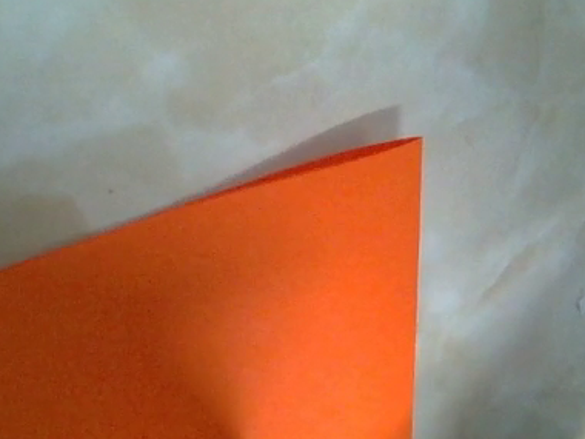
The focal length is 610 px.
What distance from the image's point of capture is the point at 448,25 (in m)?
0.10

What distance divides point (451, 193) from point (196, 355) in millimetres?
59

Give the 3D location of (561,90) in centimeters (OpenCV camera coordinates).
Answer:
(5.5, -2.6, 13.3)

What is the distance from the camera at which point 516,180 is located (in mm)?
129

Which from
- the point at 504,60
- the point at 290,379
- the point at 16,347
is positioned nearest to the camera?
the point at 16,347

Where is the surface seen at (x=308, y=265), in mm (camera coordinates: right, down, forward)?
(2, 7, 89)

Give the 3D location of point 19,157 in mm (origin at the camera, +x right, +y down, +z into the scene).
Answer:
(-28, -6, 60)

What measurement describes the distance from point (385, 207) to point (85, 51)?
53mm

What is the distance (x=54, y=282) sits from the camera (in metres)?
0.06

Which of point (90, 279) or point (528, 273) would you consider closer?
point (90, 279)

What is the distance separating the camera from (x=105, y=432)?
0.234 ft

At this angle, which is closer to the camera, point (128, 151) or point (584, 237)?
point (128, 151)

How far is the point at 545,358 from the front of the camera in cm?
16.0

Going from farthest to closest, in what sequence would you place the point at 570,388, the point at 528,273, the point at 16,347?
the point at 570,388 > the point at 528,273 > the point at 16,347

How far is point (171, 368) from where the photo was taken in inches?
3.00

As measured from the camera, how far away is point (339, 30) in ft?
0.28

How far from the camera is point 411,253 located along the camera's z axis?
106mm

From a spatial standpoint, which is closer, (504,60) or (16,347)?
(16,347)

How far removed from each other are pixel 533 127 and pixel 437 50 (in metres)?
0.04

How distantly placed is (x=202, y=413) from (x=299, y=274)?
0.02 m

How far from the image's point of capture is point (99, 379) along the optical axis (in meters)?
0.07

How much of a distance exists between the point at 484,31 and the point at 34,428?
9.5 centimetres

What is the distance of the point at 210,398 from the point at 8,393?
0.093 feet
